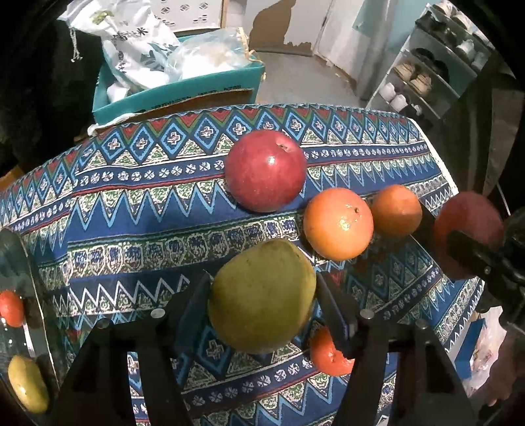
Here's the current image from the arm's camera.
Under the rule 'ignore the yellow fruit at 261,295 unless it is the farther of it and the red apple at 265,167 from the lens', is the yellow fruit at 261,295 ignored? -> Yes
Suppose a haze effect is added that grows stronger toward the bottom of the picture; which of the yellow fruit at 261,295 or the red apple looks hazier? -> The yellow fruit
